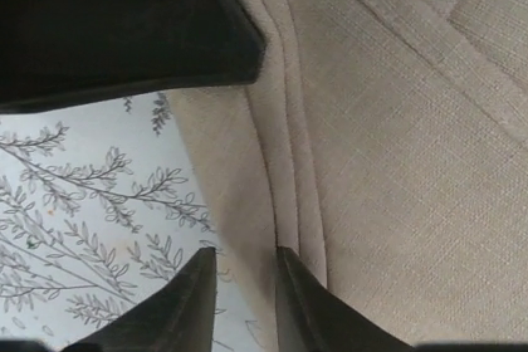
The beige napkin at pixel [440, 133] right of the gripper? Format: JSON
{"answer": true}
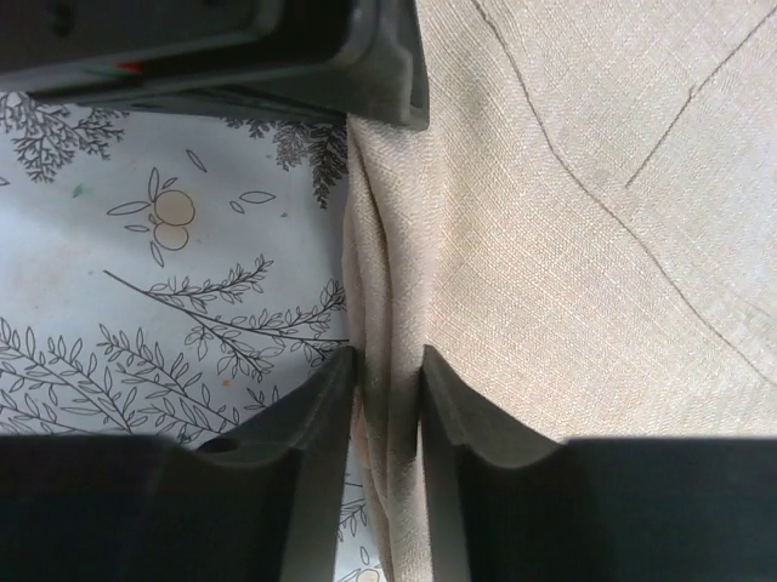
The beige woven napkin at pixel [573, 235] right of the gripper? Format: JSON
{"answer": true}
